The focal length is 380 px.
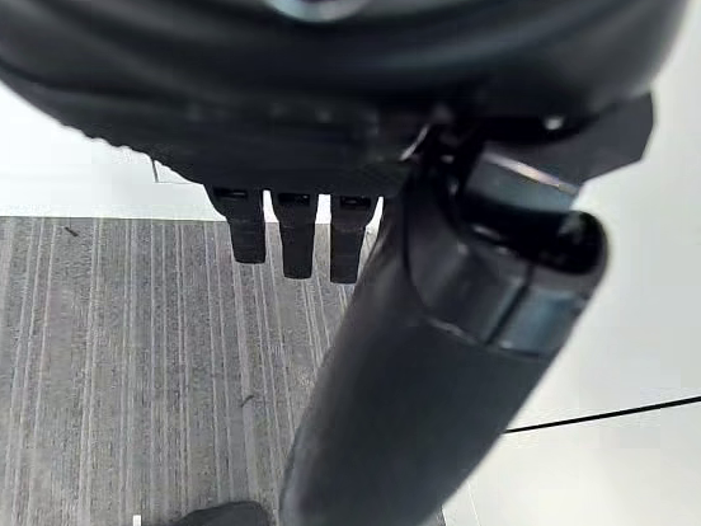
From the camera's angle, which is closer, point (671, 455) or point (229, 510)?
point (671, 455)

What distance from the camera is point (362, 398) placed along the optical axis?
0.07m

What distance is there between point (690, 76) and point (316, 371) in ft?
1.88

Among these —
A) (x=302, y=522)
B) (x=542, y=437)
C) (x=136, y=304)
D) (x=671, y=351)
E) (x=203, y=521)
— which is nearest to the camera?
(x=302, y=522)

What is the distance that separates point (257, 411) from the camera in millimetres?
592

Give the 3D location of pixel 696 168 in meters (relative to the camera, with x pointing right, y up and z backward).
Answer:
(0.234, 0.064, -0.261)

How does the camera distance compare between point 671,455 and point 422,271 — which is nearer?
point 422,271

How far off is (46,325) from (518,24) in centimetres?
69.6

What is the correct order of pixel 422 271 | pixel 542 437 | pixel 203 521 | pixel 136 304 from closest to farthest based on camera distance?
1. pixel 422 271
2. pixel 542 437
3. pixel 203 521
4. pixel 136 304

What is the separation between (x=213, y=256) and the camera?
680mm

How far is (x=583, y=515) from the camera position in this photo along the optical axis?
0.36 metres

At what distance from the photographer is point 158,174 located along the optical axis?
0.59m

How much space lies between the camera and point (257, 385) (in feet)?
1.99

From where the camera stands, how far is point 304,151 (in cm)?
6.3

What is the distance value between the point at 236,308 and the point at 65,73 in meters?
0.63

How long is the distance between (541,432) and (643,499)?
0.11m

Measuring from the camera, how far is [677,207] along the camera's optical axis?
0.901ft

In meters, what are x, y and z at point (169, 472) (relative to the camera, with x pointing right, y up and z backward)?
(-0.251, -0.289, -0.523)

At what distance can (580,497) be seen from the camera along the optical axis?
1.203 ft

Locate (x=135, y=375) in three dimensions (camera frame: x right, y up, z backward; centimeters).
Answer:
(-31.6, -16.5, -56.1)

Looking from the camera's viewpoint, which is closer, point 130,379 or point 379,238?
point 379,238

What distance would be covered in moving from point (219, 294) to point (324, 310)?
0.18 m

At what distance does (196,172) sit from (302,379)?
0.60 meters
